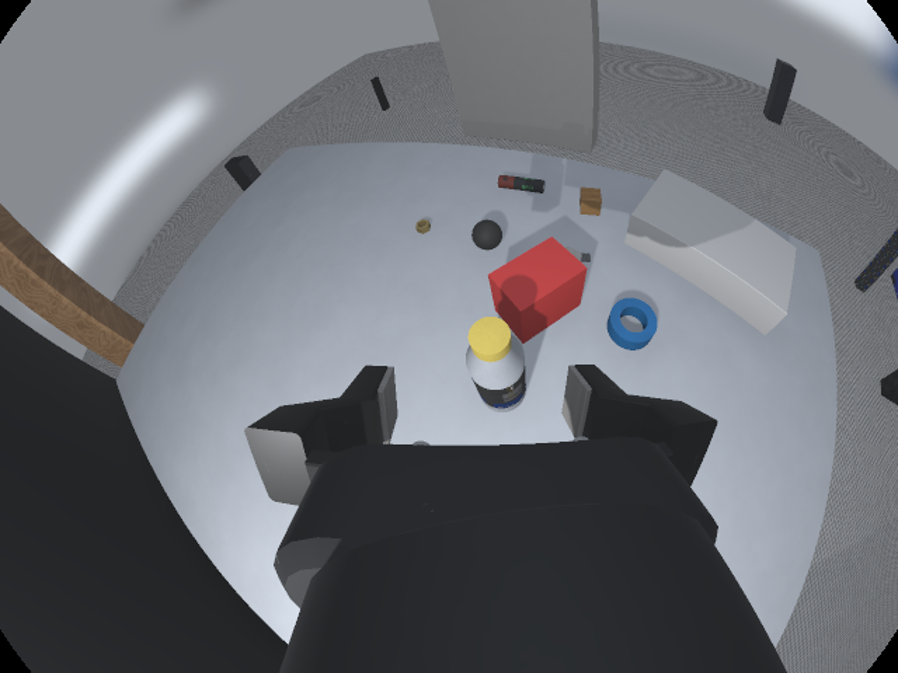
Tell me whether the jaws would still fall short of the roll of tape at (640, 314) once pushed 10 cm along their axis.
Yes.
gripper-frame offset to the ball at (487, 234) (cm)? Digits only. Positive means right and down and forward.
(+3.0, -5.2, +30.6)
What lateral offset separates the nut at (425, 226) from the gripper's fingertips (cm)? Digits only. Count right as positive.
-5.2
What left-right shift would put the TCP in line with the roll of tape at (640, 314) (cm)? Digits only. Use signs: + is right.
+19.6
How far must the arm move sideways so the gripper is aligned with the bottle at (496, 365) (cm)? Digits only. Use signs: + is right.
+2.0
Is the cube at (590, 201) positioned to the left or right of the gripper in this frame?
right
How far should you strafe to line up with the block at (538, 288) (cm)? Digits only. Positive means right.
+6.8
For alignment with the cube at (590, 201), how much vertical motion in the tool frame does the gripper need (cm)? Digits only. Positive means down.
-10.6
